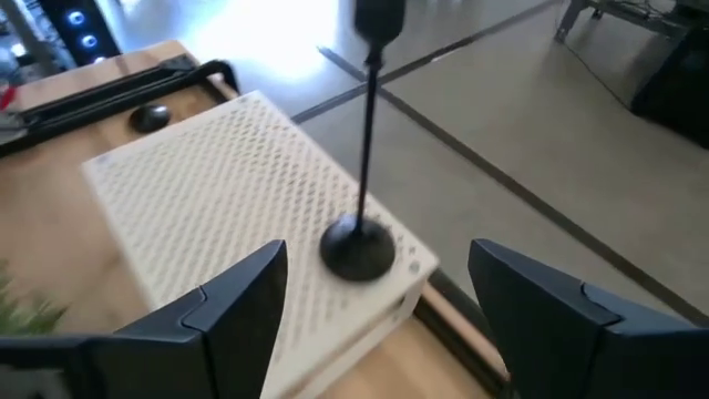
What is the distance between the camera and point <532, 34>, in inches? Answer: Maybe 102.7 in.
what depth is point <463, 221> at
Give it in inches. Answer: Roughly 61.2 in from the viewpoint.
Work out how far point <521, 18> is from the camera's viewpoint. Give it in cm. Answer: That's 277.2 cm.
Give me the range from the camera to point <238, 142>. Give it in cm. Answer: It's roughly 41.4 cm from the lens.
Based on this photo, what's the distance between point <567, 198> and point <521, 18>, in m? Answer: Roughly 1.821 m in a straight line.
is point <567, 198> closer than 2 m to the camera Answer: yep
